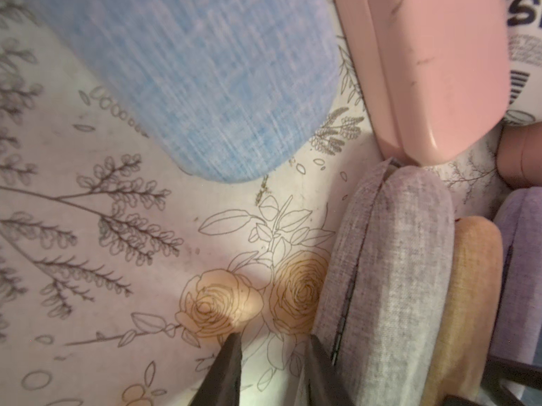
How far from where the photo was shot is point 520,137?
15.9 cm

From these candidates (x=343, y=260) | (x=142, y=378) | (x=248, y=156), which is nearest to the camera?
(x=248, y=156)

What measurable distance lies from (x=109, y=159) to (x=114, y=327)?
0.169 feet

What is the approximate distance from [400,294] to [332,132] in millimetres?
71

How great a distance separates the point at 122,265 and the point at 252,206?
4.8 centimetres

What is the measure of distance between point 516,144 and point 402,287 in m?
0.155

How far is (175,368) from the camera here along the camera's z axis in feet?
0.290

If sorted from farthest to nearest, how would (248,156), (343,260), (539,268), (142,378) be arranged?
(539,268), (343,260), (142,378), (248,156)

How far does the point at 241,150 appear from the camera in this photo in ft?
0.202

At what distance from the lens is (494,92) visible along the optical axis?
10.8 centimetres

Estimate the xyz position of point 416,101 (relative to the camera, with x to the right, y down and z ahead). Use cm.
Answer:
(5.7, -3.7, 9.2)

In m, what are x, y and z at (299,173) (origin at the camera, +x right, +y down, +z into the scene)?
(0.012, -0.012, 0.103)

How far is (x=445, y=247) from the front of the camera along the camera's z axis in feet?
0.335

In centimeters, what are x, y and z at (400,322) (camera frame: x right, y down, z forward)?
(5.2, 4.5, 9.2)

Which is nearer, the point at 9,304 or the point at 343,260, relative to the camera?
the point at 9,304

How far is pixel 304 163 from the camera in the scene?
0.340 feet

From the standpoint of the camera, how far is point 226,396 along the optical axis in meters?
0.067

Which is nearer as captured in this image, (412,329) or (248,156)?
(248,156)

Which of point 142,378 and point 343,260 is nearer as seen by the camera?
point 142,378

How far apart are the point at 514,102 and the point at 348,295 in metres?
0.145

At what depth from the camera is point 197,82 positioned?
53 millimetres

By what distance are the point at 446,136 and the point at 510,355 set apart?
0.139m

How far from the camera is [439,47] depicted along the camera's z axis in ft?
0.292
